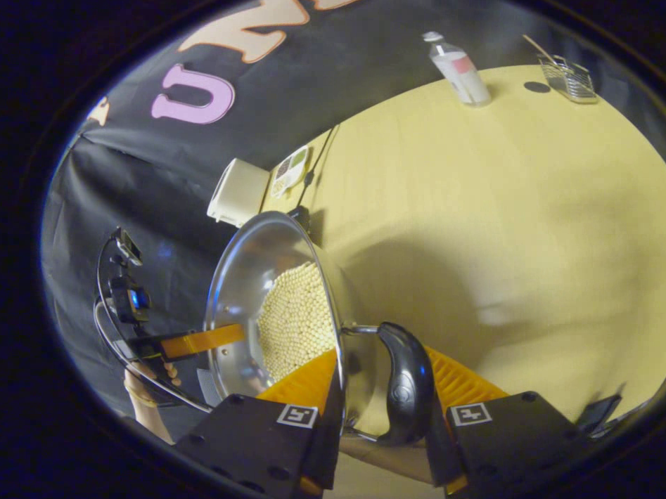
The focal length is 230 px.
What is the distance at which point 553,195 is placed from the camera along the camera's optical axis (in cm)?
11.5

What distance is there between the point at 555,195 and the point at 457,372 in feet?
0.597

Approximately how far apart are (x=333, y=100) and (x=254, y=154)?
0.773 ft

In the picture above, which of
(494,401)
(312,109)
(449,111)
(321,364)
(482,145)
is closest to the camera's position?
(494,401)

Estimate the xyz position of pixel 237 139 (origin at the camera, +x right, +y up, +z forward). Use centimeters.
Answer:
(-24.0, 28.7, 43.6)

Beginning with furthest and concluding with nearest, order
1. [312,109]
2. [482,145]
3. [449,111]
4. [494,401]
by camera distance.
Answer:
[312,109] → [449,111] → [482,145] → [494,401]

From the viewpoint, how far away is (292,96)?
336 millimetres

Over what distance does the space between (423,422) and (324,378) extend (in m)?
0.052

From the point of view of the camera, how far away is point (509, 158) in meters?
0.154

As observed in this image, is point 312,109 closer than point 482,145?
No

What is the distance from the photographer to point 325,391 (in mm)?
83

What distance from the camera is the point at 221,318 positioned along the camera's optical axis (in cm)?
23.2

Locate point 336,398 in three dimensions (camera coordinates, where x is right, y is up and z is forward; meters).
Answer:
(-0.003, -0.074, 0.079)

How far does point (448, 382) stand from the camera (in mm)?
75

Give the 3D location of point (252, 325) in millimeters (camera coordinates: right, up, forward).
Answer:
(-99, -97, 239)

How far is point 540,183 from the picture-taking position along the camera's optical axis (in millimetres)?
127

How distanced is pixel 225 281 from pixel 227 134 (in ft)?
1.326

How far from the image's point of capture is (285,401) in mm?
76

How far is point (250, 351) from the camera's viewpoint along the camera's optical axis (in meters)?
0.227

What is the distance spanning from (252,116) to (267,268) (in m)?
0.389

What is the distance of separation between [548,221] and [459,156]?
127 millimetres

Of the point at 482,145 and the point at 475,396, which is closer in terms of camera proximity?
the point at 475,396

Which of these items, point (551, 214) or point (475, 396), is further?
point (551, 214)
